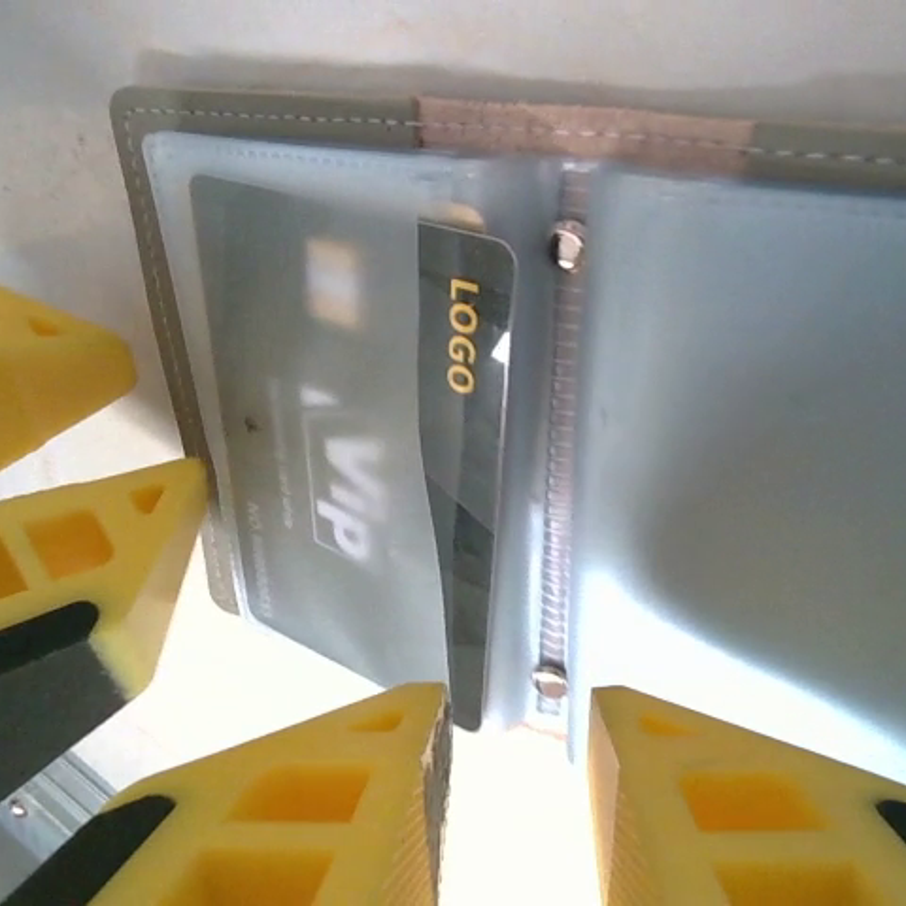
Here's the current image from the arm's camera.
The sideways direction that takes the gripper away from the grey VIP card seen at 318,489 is right.
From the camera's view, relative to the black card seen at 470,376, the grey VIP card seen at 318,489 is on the left.
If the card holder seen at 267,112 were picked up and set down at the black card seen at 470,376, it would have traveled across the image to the right.
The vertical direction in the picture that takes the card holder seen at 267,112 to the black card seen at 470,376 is down.
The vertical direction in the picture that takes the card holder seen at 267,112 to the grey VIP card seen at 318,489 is down.
